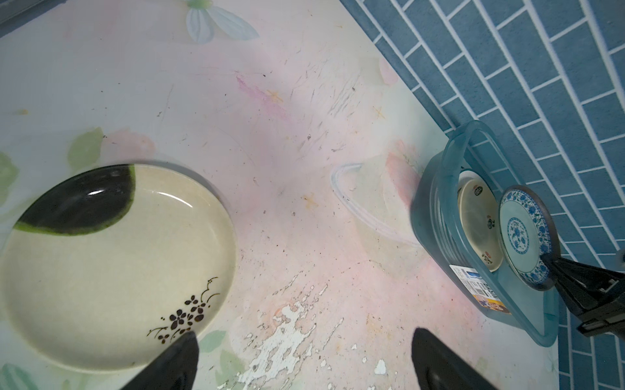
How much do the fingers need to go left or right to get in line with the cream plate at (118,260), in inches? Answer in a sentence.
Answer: It's 6.1 inches left.
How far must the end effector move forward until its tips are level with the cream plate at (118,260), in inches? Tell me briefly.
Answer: 3.1 inches or so.
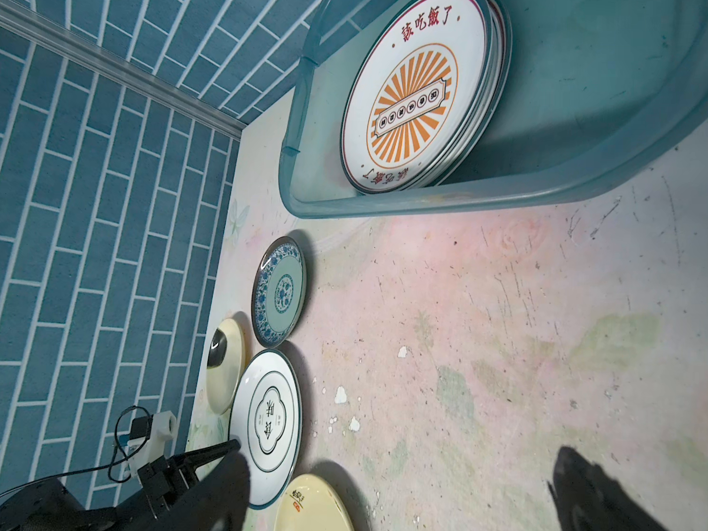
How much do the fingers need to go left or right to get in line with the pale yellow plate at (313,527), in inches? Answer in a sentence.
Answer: It's 3.4 inches left.
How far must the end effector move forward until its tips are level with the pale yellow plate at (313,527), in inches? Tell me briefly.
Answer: 5.3 inches or so.
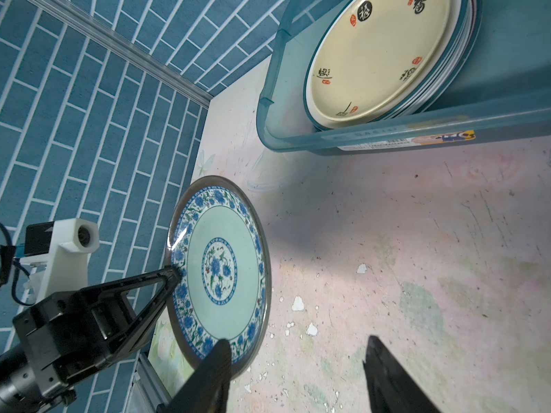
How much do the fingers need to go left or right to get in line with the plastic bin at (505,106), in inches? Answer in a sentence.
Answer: It's 4.6 inches right.
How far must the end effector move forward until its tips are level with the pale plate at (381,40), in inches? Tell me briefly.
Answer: 10.0 inches or so.
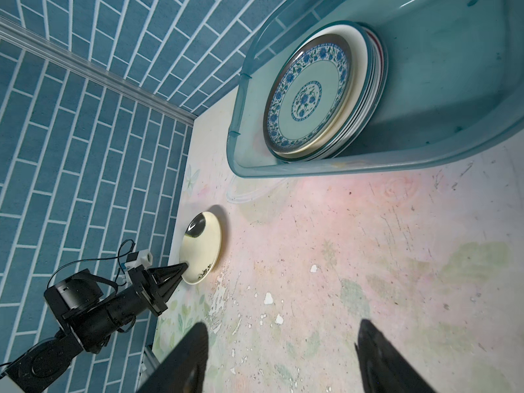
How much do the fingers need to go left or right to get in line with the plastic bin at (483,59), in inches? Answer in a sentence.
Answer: It's 7.7 inches right.
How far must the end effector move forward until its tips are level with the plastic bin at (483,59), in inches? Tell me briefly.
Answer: 7.3 inches or so.
